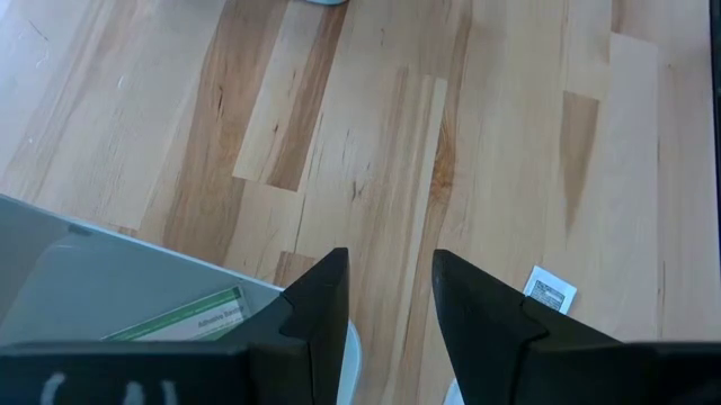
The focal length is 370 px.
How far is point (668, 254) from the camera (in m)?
0.265
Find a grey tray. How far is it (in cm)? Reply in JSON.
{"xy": [68, 280], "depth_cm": 20.9}
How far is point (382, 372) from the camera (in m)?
0.222
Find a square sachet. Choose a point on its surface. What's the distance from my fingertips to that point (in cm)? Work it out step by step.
Where the fingertips would meet: at (396, 269), depth: about 11.0 cm
Square sachet: at (550, 294), depth: about 24.5 cm
Ahead = object depth - fingertip depth = 24.5 - 11.0 = 13.5 cm
Right of the fingertips: about 11.7 cm
Down from the fingertips: about 4.1 cm
Total distance = sqrt(ahead^2 + right^2 + down^2) = sqrt(13.5^2 + 11.7^2 + 4.1^2) = 18.3 cm
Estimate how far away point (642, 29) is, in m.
0.312
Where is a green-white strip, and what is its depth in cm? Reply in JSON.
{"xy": [183, 315], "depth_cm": 21.2}
